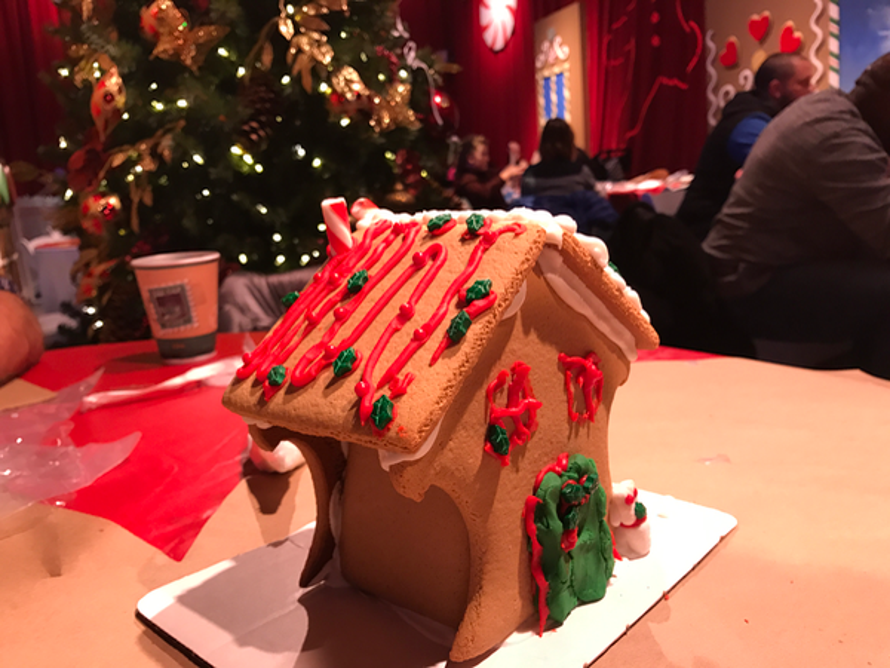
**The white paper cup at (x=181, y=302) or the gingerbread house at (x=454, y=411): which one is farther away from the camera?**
My answer is the white paper cup.

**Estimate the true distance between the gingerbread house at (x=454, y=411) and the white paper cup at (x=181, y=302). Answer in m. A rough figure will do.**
Roughly 0.44m in a straight line.

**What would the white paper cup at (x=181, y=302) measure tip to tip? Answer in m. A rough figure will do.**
Somewhere around 0.09m.

